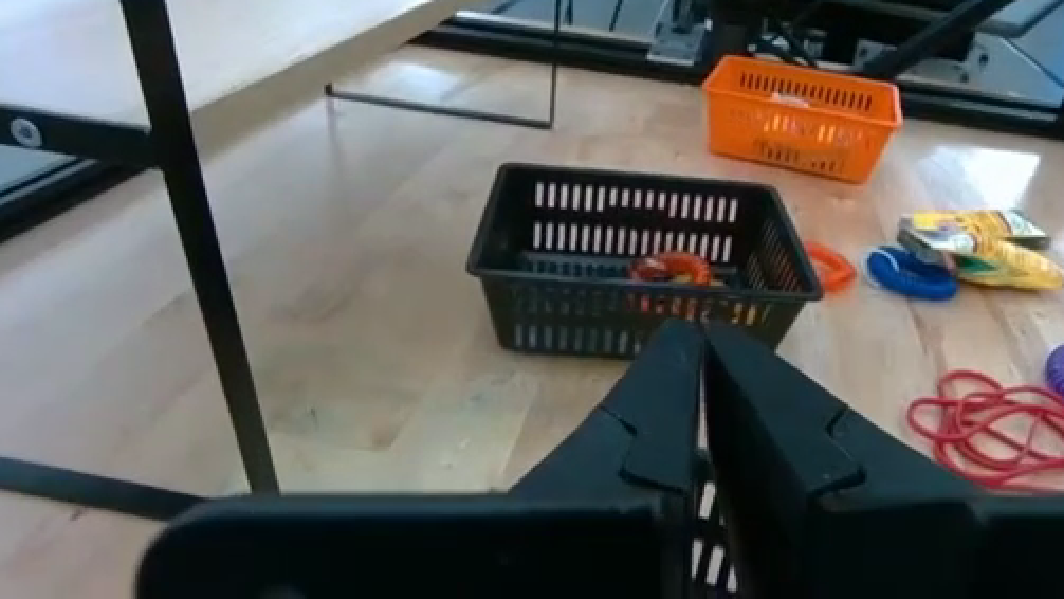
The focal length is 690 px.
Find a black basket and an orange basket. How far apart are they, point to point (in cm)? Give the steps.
Black basket: pixel (572, 221), depth ≈ 39.2 cm
Orange basket: pixel (802, 119), depth ≈ 53.1 cm
Offset in the image plane ≈ 18.5 cm
Depth offset = 53.1 - 39.2 = 13.9 cm
Straight-line distance = sqrt(offset in the image plane^2 + depth offset^2) = sqrt(18.5^2 + 13.9^2) = 23.1 cm
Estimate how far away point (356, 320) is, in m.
0.336
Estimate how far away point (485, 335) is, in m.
0.336
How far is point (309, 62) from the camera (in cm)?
22.2
